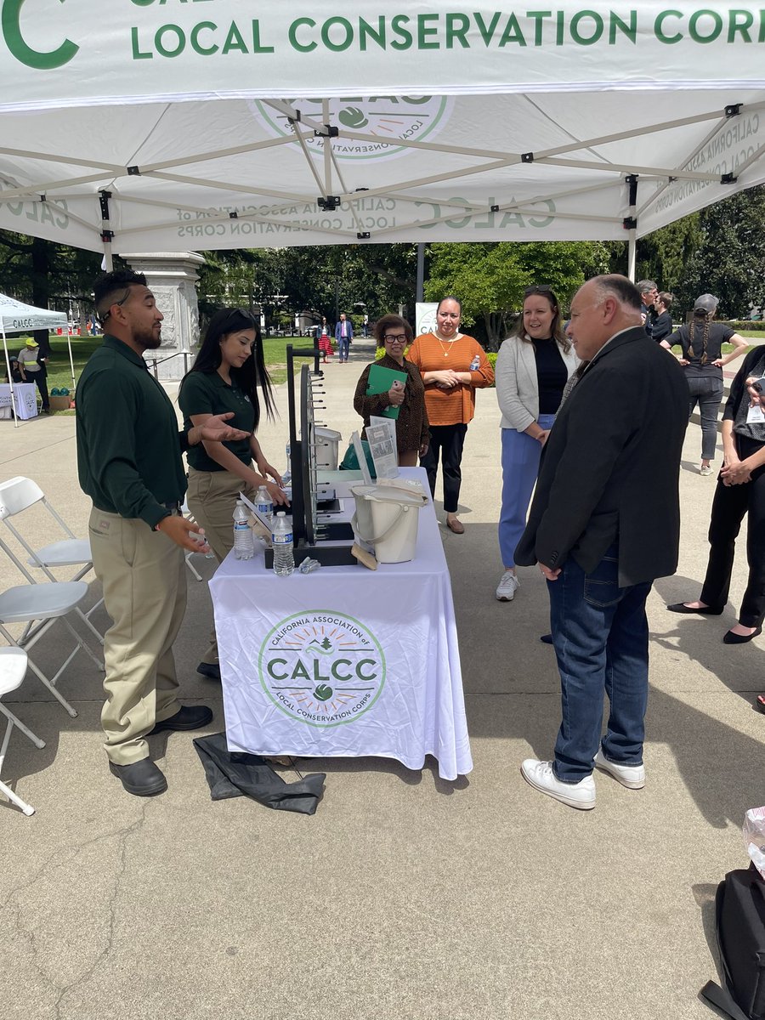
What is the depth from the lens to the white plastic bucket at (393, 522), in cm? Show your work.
Edge pixels: (387, 479), (387, 564)
True span parallel to the image plane ≈ 31.0 cm
Span in the image = 564 − 479 = 85 px
Focal length ≈ 680 px
Distance = focal length × true span / span in the image = 680 × 31.0 / 85 = 248.0 cm
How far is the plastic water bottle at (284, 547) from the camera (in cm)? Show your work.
Edge pixels: (281, 510), (284, 576)
True span parallel to the image plane ≈ 23.4 cm
Span in the image = √((284 − 281)² + (576 − 510)²) = 66 px
Distance = focal length × true span / span in the image = 680 × 23.4 / 66 = 241.1 cm
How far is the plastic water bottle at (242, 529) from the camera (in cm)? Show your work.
Edge pixels: (240, 499), (240, 559)
True span parallel to the image plane ≈ 23.2 cm
Span in the image = 559 − 499 = 60 px
Distance = focal length × true span / span in the image = 680 × 23.2 / 60 = 262.9 cm
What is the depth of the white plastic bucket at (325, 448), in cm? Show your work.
Edge pixels: (326, 426), (323, 470)
True span parallel to the image plane ≈ 24.7 cm
Span in the image = √((326 − 323)² + (470 − 426)²) = 44 px
Distance = focal length × true span / span in the image = 680 × 24.7 / 44 = 381.7 cm
